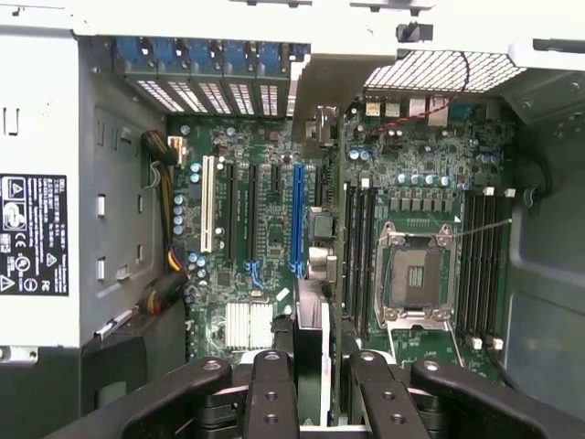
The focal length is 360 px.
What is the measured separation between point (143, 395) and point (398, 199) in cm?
29.5

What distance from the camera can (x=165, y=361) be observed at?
273 millimetres

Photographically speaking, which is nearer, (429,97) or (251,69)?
(251,69)

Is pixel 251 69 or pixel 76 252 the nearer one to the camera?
pixel 76 252

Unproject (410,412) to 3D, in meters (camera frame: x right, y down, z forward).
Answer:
(0.026, 0.041, 0.077)

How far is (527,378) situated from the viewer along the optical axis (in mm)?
321

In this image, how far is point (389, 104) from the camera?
0.319 meters

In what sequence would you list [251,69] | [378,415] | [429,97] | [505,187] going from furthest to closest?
1. [505,187]
2. [429,97]
3. [251,69]
4. [378,415]

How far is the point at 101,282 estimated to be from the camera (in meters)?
0.217

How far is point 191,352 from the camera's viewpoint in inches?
13.53

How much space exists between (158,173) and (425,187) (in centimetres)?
24.1

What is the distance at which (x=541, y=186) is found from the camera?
1.019 ft

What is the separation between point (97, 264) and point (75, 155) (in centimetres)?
6.6

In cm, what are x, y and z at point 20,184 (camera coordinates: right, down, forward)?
(-14.1, -2.1, 18.6)

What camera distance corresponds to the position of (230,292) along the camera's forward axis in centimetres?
34.0

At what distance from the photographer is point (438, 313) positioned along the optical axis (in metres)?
0.345

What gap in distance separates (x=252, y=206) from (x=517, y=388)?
0.983 feet
